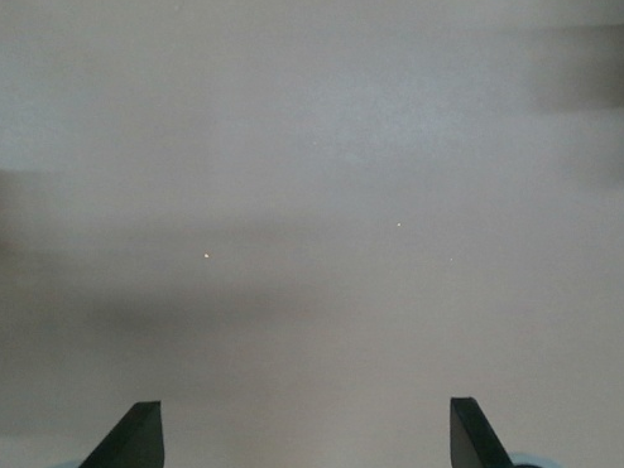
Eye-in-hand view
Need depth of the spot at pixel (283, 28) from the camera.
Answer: Approximately 57.9 cm
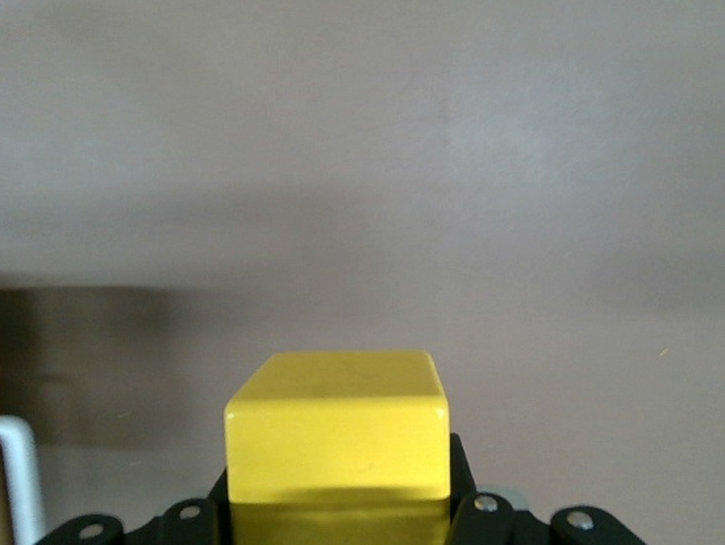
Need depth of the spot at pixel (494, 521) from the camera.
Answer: Approximately 10.7 cm
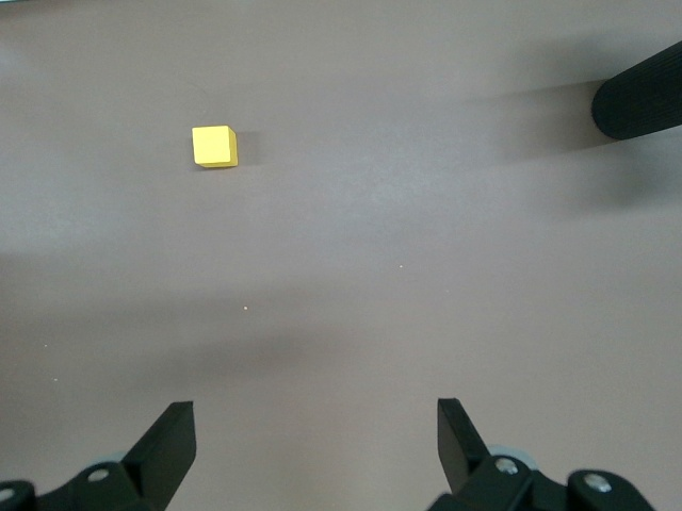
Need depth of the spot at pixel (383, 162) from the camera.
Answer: Approximately 61.6 cm
